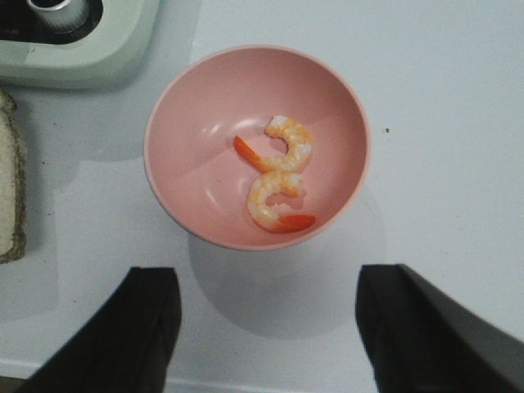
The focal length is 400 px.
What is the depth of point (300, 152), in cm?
28.4
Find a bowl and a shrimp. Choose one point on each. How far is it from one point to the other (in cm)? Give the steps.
Bowl: pixel (228, 94), depth ≈ 28.1 cm
Shrimp: pixel (275, 182), depth ≈ 27.5 cm
Gap in the image plane ≈ 6.9 cm
Depth gap = 28.1 − 27.5 = 0.6 cm
Straight-line distance = √(gap in the image plane² + depth gap²) = √(6.9² + 0.6²) = 6.9 cm
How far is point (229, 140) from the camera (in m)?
0.29
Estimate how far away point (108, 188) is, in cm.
29.7
